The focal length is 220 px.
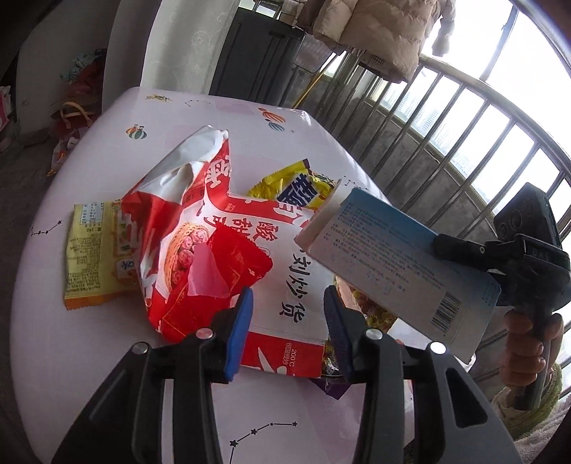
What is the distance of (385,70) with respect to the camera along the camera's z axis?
674 mm

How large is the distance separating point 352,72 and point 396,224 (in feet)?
5.337

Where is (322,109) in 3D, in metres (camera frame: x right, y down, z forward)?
(0.292, -1.030, 1.479)

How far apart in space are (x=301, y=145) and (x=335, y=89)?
1.382m

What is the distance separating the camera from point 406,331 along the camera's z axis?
21.4cm

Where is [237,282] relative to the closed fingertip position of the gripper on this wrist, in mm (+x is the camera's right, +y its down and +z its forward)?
(-32, -8, 11)

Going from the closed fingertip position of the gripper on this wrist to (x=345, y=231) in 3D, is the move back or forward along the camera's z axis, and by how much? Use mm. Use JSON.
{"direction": "forward", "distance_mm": 26}

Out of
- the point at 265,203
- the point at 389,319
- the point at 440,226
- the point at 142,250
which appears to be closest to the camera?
the point at 142,250

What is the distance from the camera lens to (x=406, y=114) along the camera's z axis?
0.888 metres

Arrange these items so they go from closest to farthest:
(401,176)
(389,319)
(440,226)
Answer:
(389,319) < (440,226) < (401,176)

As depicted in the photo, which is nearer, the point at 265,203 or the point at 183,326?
the point at 183,326

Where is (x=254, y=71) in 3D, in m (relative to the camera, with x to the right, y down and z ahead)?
(-0.131, -0.713, 0.717)

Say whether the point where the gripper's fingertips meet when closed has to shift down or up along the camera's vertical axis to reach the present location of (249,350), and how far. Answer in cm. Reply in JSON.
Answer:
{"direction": "down", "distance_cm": 4.3}

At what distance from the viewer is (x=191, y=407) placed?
0.138ft

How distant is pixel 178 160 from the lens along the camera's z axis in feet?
0.335

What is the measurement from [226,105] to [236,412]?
55.4 cm

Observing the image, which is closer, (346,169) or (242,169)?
(242,169)

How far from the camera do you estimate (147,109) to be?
1.010ft

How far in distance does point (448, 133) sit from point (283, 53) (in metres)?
0.800

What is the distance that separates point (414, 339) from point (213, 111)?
533 mm

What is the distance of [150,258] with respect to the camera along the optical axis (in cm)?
9.7

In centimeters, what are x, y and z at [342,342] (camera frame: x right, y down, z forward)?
(2.1, 3.8, 7.5)

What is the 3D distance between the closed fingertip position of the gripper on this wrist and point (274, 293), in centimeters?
4.1

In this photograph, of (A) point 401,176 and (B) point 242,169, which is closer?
(B) point 242,169

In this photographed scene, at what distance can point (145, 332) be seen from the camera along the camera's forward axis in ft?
0.405

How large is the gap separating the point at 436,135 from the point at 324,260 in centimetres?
103.3

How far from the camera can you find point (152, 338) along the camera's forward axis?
0.404ft
